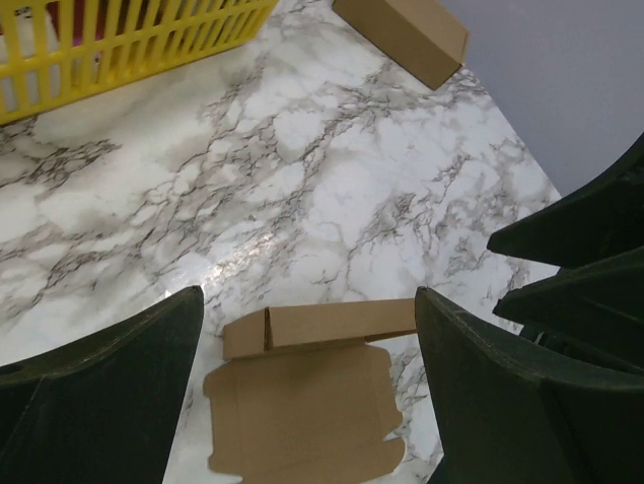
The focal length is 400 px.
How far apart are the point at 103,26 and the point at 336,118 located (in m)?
0.245

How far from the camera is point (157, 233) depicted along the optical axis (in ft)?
0.991

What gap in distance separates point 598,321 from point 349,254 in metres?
0.225

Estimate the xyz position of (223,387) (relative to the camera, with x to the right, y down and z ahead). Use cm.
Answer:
(-7.1, 10.5, 28.5)

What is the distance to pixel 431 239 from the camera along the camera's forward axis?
44.8 cm

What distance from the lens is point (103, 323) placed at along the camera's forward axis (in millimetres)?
263

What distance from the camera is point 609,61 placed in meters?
0.557

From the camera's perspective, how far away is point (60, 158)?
0.943 ft

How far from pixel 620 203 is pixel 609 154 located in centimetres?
47.1

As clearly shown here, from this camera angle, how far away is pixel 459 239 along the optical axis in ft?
1.551

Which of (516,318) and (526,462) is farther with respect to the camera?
(516,318)

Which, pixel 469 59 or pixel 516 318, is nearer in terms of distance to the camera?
pixel 516 318

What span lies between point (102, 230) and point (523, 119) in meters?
0.656

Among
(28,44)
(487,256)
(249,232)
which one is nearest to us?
(28,44)

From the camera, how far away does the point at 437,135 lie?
52.7 cm

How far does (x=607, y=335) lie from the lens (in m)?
0.189

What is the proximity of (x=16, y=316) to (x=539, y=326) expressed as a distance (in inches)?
11.87

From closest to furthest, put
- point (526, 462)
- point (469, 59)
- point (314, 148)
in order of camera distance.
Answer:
point (526, 462) < point (314, 148) < point (469, 59)

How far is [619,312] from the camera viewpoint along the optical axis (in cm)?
18.2

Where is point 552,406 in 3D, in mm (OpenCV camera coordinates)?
(36, 25, 60)

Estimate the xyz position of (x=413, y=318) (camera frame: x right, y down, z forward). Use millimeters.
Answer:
(65, 55, 283)

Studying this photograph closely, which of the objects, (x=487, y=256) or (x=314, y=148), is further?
(x=487, y=256)

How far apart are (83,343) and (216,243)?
0.766ft
